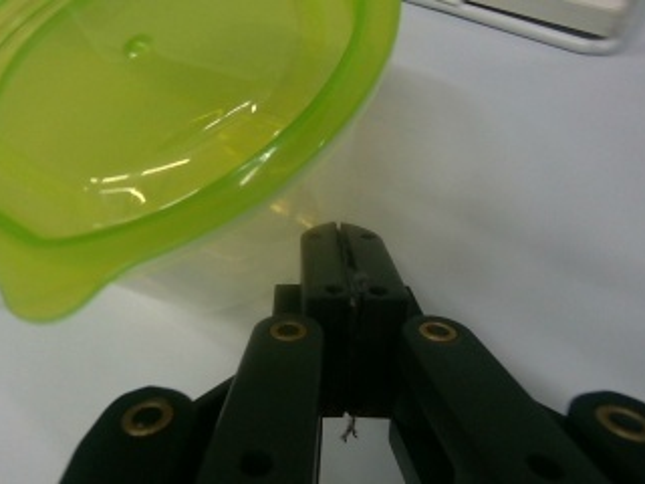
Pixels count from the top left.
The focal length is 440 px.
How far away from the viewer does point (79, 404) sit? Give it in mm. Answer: Roughly 115 mm
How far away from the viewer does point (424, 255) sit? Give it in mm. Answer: Roughly 126 mm
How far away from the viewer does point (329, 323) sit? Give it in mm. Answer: Roughly 78 mm
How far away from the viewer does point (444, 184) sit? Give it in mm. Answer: Roughly 136 mm
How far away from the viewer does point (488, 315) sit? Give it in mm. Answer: Roughly 117 mm
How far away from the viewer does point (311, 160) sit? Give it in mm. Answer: Roughly 133 mm
